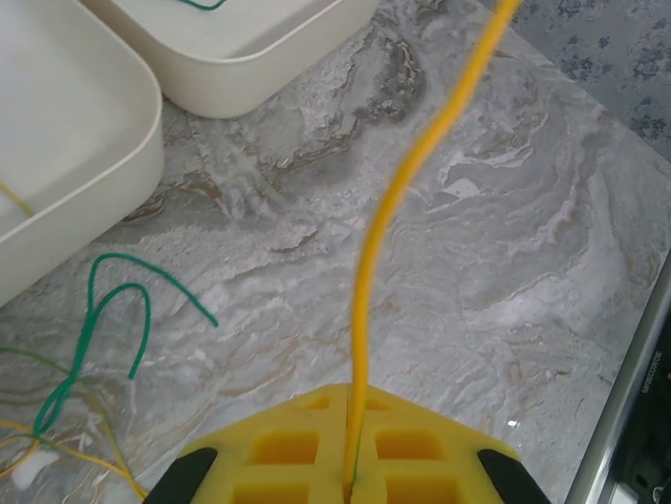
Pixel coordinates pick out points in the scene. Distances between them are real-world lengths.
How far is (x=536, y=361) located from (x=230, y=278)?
0.249 m

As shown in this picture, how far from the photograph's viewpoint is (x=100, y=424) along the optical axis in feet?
0.793

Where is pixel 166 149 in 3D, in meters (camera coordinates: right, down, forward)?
(-0.133, -0.078, 0.311)

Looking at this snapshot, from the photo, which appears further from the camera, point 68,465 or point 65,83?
point 65,83

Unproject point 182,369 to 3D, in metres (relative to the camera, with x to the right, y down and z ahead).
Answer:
(-0.101, 0.075, 0.263)

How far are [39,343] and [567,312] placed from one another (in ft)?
1.298

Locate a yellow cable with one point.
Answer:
(376, 226)

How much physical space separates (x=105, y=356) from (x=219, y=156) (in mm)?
163

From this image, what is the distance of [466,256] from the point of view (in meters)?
0.347

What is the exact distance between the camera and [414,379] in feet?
0.983

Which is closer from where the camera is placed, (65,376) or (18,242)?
(18,242)

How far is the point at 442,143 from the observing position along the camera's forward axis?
15.07 inches

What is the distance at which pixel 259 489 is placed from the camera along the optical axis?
60 mm

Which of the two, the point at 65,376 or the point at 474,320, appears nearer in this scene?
the point at 65,376

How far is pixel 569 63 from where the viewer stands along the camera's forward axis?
52.0 centimetres

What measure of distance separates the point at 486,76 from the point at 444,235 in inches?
7.91

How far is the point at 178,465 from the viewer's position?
6.0 cm

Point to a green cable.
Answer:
[94, 315]

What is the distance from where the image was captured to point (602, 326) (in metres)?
0.359
